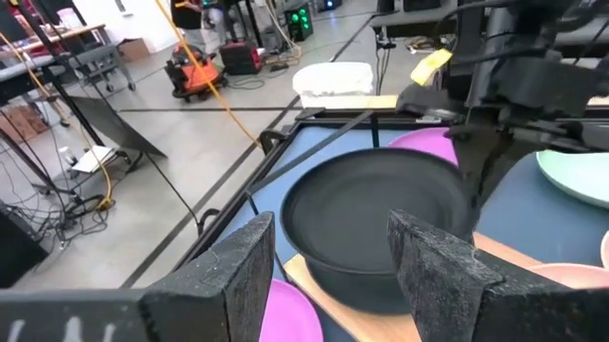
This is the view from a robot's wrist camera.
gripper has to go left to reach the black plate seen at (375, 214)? No.
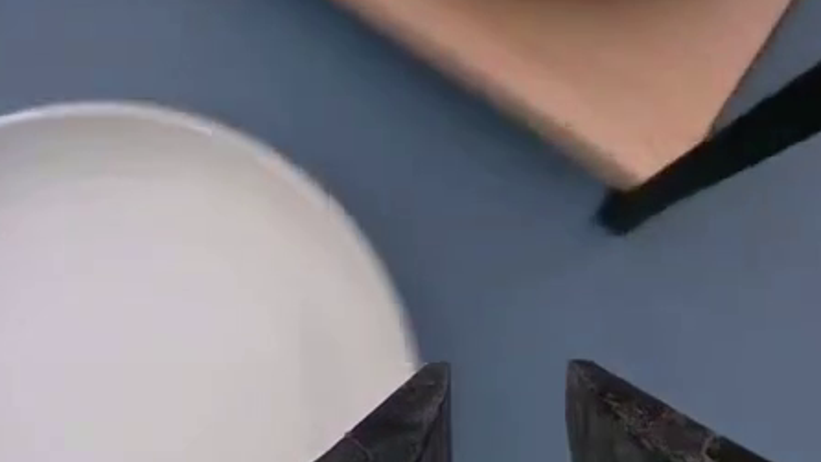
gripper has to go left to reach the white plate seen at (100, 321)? Yes.
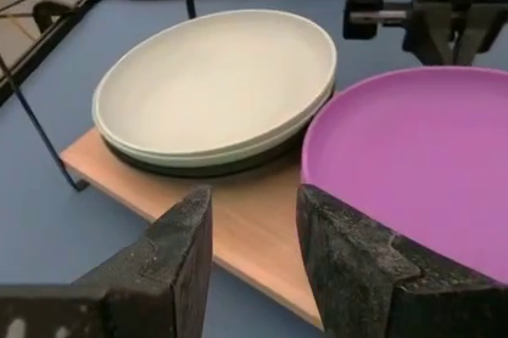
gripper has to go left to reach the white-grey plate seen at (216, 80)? Yes.
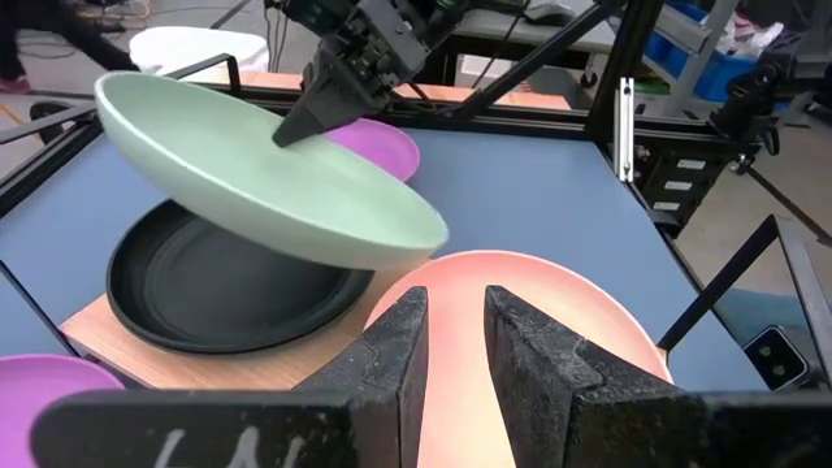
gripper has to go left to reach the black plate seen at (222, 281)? Yes.
